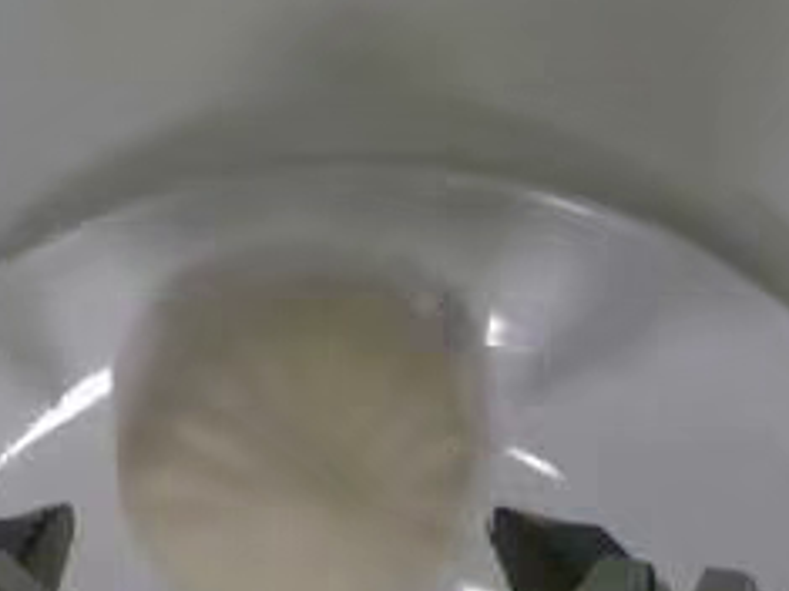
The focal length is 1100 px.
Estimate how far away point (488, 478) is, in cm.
26.4
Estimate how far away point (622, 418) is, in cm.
25.8
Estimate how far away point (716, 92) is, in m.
0.279
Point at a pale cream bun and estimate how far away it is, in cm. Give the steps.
Position in the image: (300, 428)
Edges: (119, 446), (475, 446)
Size in the image = 475 - 119 = 356 px
Physical size: about 8.5 cm
Depth = focal length * physical size / size in the image = 1100 * 8.5 / 356 = 26.3 cm
